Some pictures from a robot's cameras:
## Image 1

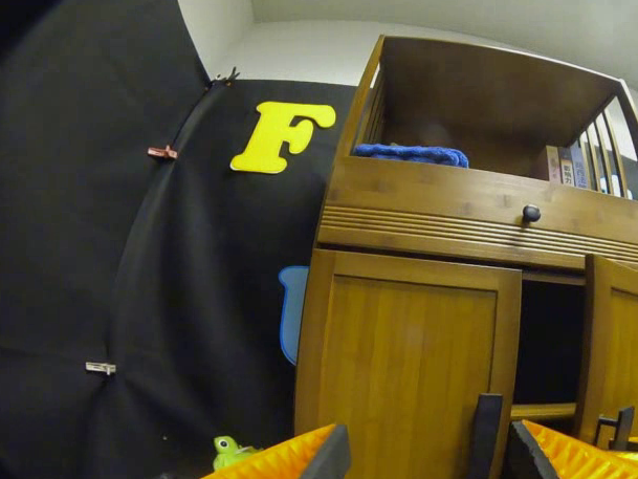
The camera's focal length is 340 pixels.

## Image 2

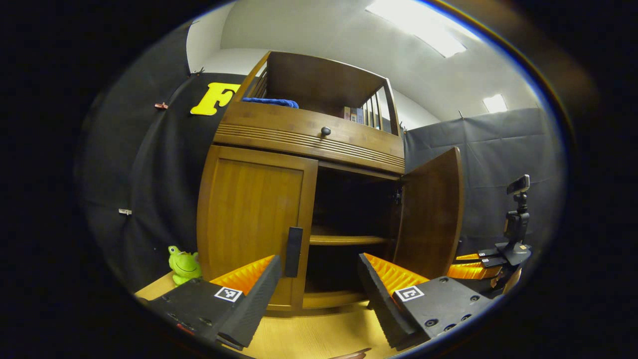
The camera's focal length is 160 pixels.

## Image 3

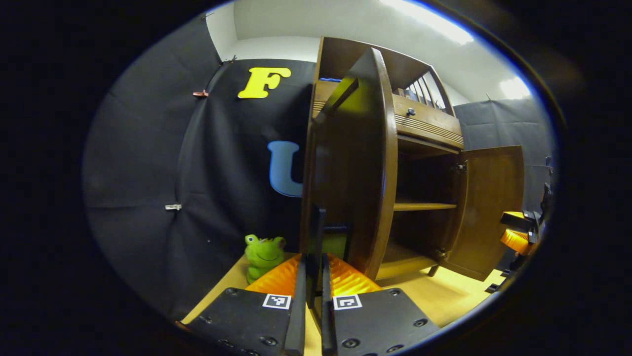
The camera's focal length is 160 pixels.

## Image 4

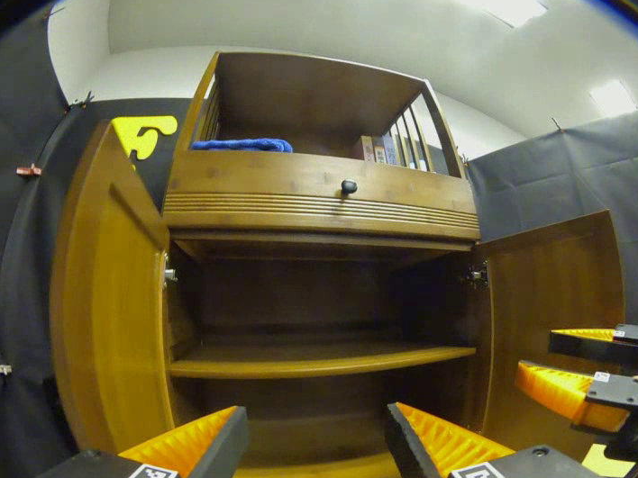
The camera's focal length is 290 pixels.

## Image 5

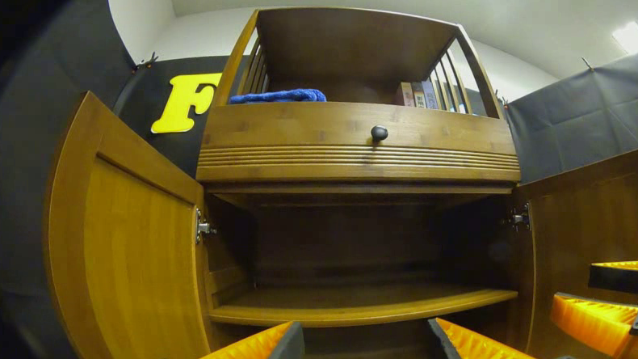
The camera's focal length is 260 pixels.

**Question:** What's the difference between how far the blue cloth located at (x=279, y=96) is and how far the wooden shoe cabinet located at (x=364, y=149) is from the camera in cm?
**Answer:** 7.9

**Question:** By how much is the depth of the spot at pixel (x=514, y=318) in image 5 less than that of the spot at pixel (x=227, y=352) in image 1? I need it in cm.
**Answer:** 54.3

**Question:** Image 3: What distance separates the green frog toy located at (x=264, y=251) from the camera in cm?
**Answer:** 45.8

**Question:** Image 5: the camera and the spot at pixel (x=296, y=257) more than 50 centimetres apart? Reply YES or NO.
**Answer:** YES

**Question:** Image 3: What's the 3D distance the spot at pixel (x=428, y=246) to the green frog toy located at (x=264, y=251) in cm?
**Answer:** 69.0

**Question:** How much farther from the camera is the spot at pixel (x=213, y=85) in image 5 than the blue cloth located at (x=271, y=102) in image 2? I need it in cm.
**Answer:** 52.6

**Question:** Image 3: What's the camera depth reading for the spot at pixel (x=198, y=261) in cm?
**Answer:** 65.0

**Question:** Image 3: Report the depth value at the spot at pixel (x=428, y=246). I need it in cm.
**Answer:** 52.0

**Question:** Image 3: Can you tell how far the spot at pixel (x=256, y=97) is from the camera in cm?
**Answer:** 73.9

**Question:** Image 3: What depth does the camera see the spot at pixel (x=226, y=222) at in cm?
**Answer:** 72.7

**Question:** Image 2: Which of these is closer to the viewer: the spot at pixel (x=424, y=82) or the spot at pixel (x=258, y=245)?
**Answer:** spot at pixel (x=258, y=245)

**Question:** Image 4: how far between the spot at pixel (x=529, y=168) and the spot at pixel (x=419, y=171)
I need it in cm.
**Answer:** 98.2

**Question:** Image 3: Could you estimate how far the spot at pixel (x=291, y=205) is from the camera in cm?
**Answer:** 80.7

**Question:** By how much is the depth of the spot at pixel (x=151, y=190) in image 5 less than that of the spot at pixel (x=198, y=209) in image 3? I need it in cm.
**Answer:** 45.6

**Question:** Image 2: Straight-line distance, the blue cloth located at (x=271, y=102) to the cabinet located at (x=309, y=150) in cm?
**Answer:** 23.1

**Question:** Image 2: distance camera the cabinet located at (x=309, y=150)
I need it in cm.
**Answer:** 38.7

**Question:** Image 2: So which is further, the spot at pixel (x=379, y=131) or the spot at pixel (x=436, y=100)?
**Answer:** spot at pixel (x=436, y=100)

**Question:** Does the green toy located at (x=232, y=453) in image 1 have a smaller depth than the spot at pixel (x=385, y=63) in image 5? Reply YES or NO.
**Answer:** YES

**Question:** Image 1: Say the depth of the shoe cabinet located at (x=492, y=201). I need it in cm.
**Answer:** 41.3

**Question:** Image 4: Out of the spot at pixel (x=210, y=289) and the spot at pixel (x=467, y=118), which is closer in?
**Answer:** spot at pixel (x=210, y=289)

